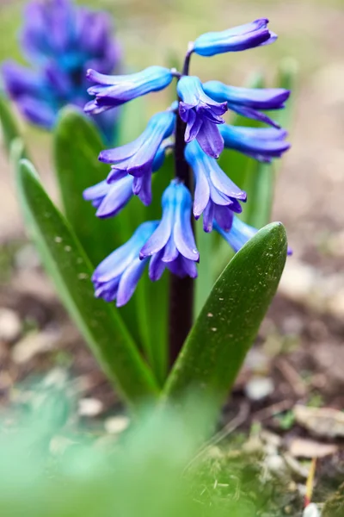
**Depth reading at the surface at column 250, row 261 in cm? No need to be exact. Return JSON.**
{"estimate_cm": 27}

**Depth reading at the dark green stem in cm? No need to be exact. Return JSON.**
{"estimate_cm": 31}

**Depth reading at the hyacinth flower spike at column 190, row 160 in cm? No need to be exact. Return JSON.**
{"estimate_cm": 28}

